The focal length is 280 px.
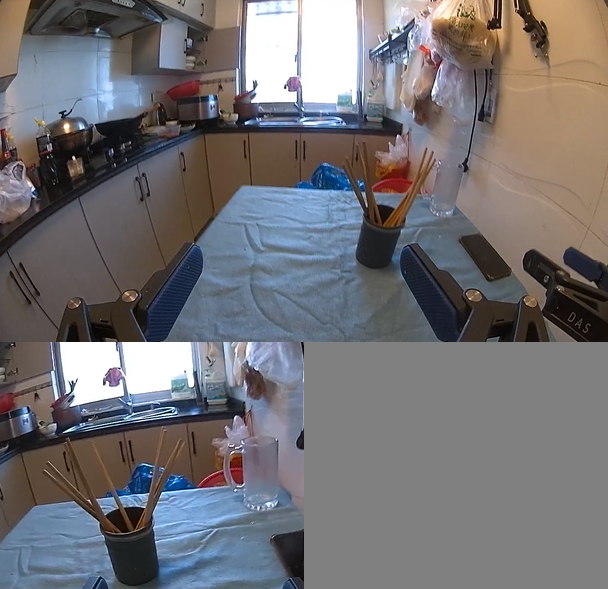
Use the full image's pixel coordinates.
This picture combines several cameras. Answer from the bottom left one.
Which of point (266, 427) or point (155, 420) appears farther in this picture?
point (155, 420)

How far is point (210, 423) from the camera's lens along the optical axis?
1558 millimetres

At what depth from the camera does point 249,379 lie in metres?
1.092

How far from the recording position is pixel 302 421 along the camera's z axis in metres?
0.738

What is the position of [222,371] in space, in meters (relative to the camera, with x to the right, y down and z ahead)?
(0.473, -0.677, 1.824)

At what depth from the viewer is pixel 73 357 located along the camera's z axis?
2.146 meters

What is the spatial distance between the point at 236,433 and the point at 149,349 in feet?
3.860

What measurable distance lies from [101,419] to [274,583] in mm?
1872

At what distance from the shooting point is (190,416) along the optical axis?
156.2 centimetres

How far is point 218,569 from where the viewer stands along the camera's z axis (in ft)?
1.335

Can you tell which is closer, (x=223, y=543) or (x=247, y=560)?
(x=247, y=560)

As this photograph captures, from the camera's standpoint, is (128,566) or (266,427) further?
(266,427)

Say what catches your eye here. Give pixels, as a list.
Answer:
- clear glass mug (260,473)
- chopsticks (110,484)

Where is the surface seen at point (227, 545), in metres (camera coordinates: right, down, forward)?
(0.133, 0.143, 0.461)

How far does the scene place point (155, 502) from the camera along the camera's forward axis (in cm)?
40.1

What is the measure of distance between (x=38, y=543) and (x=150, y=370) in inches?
71.52

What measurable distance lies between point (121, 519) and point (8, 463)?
4.616 ft

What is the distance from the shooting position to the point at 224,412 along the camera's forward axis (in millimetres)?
1541
